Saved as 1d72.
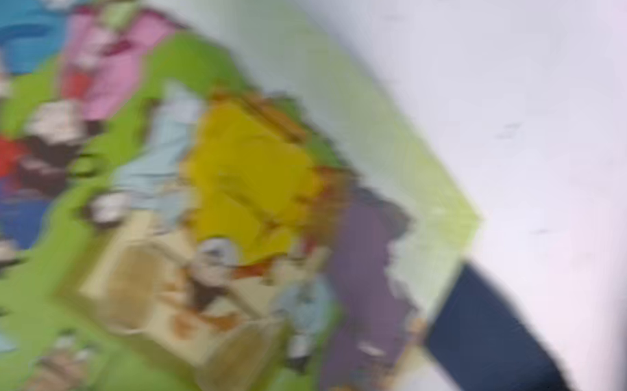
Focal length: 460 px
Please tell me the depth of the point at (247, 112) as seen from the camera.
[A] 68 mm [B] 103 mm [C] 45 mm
[B] 103 mm
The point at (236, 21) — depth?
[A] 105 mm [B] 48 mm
[A] 105 mm
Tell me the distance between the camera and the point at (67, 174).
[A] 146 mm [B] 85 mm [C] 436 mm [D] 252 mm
[B] 85 mm
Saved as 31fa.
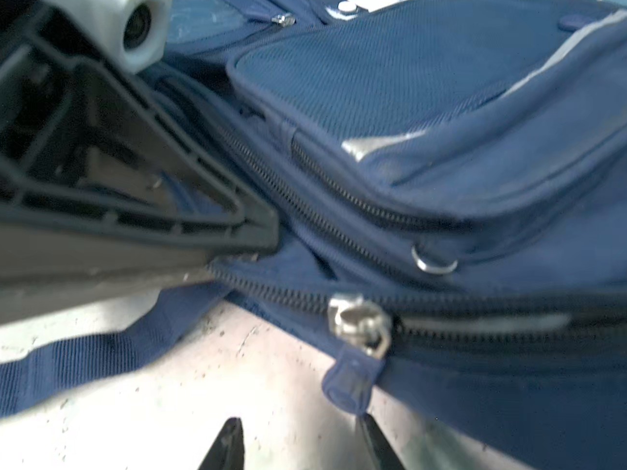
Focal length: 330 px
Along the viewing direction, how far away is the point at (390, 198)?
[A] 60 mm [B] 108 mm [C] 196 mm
[B] 108 mm
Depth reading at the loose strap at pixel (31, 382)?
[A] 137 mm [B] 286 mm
[A] 137 mm
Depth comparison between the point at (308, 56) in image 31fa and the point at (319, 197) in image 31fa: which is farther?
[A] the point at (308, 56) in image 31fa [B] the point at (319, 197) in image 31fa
[A] the point at (308, 56) in image 31fa
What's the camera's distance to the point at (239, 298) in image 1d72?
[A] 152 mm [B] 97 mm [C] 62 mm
[B] 97 mm
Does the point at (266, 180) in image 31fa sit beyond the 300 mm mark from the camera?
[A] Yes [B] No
[B] No
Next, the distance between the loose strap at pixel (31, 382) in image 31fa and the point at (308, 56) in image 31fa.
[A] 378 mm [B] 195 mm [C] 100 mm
[B] 195 mm
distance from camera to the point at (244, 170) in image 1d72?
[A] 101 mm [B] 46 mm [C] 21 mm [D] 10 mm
[A] 101 mm
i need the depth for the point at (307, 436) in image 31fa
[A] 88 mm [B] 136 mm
[B] 136 mm
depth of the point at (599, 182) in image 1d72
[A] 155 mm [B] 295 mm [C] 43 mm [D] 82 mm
[A] 155 mm
